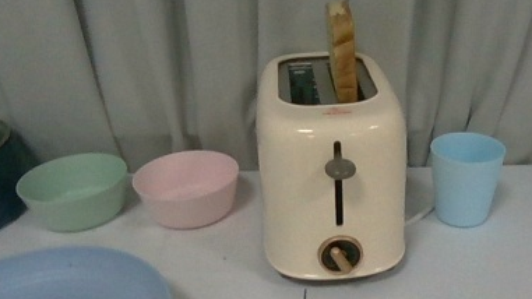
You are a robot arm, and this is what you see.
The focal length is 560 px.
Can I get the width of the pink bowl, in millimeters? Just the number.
112
